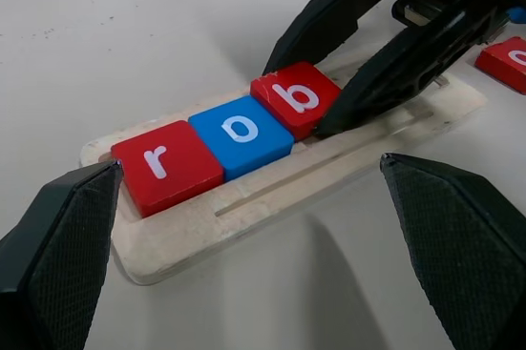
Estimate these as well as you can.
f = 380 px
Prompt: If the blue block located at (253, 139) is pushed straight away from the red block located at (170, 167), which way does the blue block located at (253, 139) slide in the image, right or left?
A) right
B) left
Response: A

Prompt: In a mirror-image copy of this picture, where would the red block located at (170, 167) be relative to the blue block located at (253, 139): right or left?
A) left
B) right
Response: B

